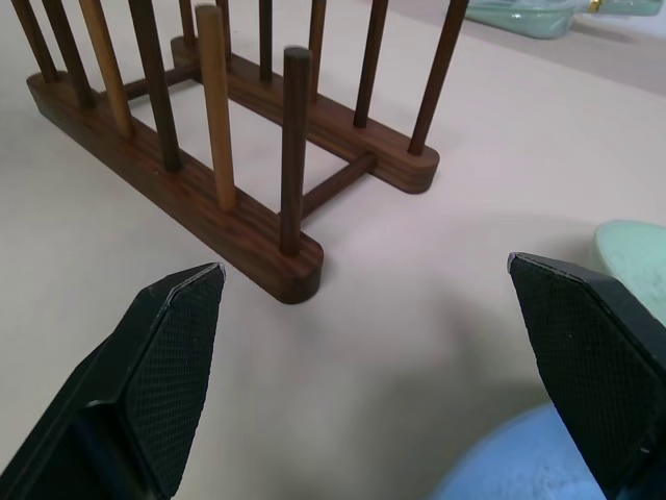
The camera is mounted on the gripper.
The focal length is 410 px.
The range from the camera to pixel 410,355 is 16 cm.
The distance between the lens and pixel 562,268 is 8 cm.
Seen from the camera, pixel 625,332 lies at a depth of 6 cm.
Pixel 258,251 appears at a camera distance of 17 cm.
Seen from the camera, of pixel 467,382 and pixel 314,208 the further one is pixel 314,208.
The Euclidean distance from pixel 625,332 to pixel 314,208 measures 16 cm.
